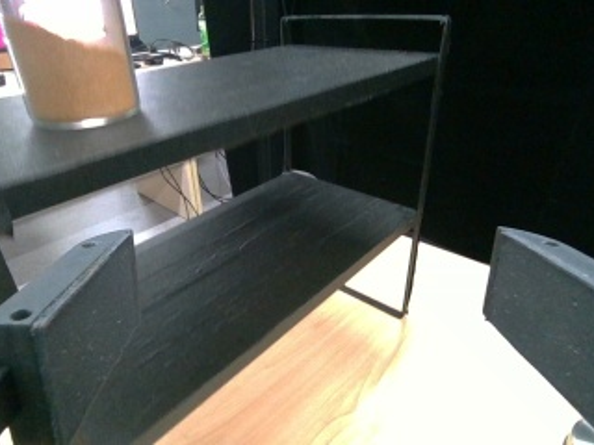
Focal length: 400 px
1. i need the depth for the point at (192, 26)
Depth: 79.3 in.
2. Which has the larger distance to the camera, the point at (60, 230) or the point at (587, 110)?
My answer is the point at (60, 230).
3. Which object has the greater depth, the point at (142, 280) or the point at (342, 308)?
The point at (342, 308) lies farther out.
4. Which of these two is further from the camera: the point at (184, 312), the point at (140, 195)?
The point at (140, 195) lies farther out.
